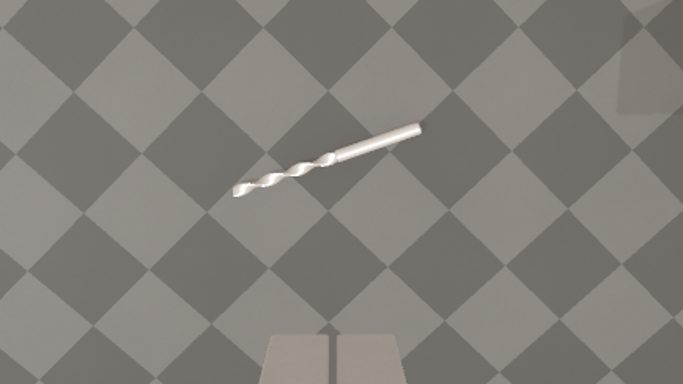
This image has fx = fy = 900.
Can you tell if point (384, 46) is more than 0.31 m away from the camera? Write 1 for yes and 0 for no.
0

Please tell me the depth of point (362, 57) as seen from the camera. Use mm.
Approx. 226 mm

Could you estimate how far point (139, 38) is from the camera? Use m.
Approx. 0.223 m

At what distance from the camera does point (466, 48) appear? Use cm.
Approx. 22.7 cm

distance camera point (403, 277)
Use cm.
Approx. 24.3 cm

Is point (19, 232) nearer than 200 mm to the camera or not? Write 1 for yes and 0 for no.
0

